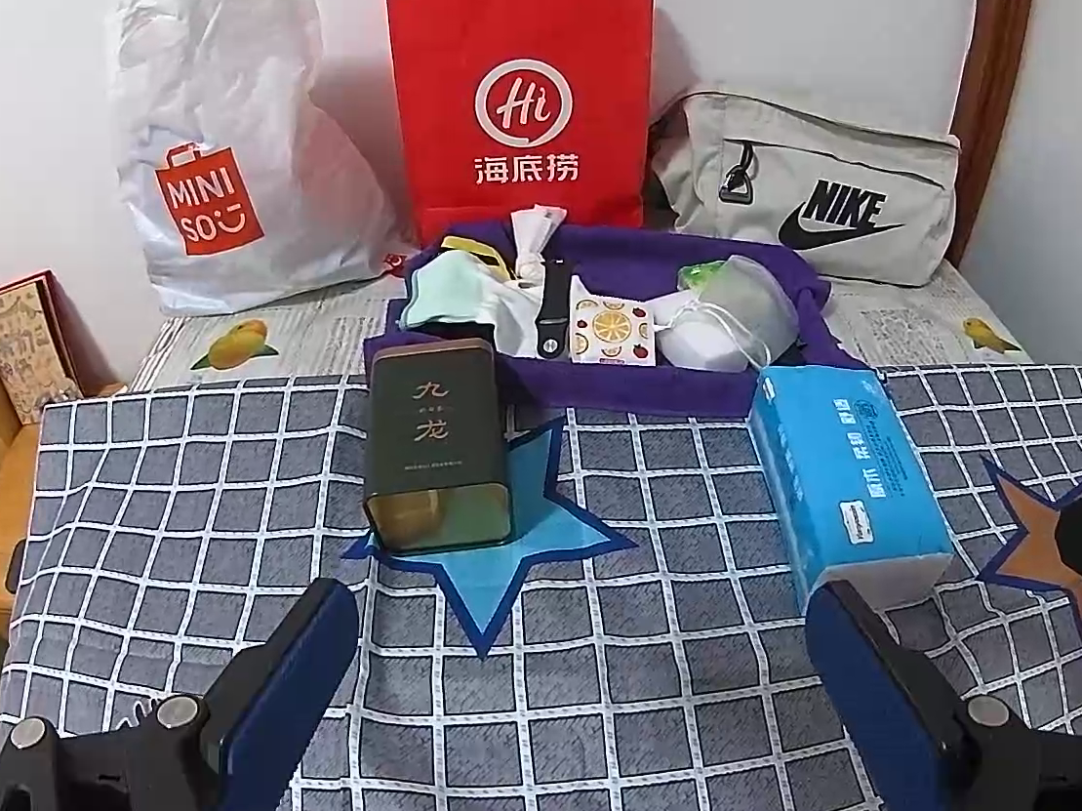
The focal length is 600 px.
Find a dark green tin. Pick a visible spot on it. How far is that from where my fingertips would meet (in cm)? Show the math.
Where the fingertips would meet: pixel (581, 577), depth ≈ 13.1 cm
Dark green tin: pixel (437, 447), depth ≈ 31.9 cm
Ahead = object depth - fingertip depth = 31.9 - 13.1 = 18.8 cm
Right of the fingertips ≈ -7.8 cm
Down from the fingertips ≈ -2.1 cm
Distance = √(ahead² + right² + down²) = √(18.8² + (-7.8)² + (-2.1)²) = 20.5 cm
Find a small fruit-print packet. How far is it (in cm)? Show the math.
Position in the image: (613, 330)
Edges: (568, 324), (652, 327)
Size in pixels = √((652 - 568)² + (327 - 324)²) = 84 px
Physical size ≈ 6.4 cm
Depth = focal length · physical size / size in pixels = 600 · 6.4 / 84 = 45.7 cm
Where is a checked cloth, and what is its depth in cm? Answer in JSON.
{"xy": [593, 720], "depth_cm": 27.3}
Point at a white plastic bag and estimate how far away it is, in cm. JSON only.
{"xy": [232, 135], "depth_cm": 36.8}
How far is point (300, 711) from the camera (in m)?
0.082
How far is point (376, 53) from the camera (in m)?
0.513
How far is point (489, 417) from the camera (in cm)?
34.0
